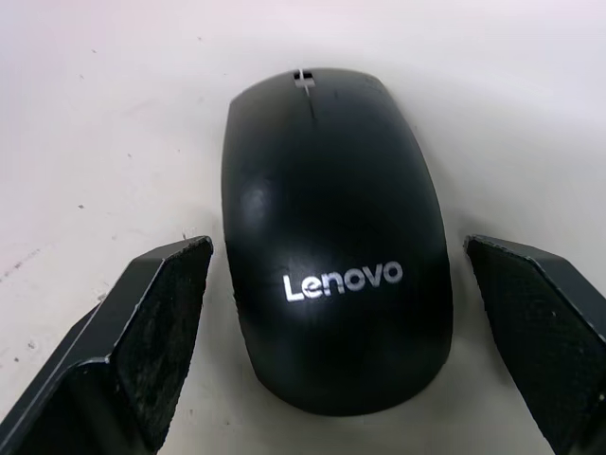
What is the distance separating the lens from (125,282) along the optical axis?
6.7 centimetres

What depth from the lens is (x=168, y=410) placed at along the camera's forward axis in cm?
6.9

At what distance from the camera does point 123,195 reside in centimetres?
12.0

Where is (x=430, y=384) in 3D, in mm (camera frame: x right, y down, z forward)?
(31, 39, 85)

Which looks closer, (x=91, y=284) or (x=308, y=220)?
(x=308, y=220)

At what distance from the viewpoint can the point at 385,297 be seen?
7.8 cm

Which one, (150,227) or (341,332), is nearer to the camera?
(341,332)

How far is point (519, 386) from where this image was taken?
0.241ft

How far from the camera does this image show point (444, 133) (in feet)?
0.393

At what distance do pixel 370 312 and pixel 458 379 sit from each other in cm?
2.9

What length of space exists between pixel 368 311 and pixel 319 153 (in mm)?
41

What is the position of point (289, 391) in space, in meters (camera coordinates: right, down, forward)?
(-0.002, 0.038, 0.081)

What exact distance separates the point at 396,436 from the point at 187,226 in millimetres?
79

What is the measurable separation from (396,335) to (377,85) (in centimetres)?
7.8

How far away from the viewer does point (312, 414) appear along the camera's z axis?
86 mm

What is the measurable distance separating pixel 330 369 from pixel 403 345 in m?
0.016

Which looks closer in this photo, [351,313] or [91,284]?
[351,313]

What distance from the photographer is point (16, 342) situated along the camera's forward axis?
0.099 metres

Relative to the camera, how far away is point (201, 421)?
8.4 cm

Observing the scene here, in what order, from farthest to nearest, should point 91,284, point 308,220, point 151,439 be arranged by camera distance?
1. point 91,284
2. point 308,220
3. point 151,439

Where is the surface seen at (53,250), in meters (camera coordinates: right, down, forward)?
(-0.076, 0.009, 0.112)

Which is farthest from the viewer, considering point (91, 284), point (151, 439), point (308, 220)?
point (91, 284)
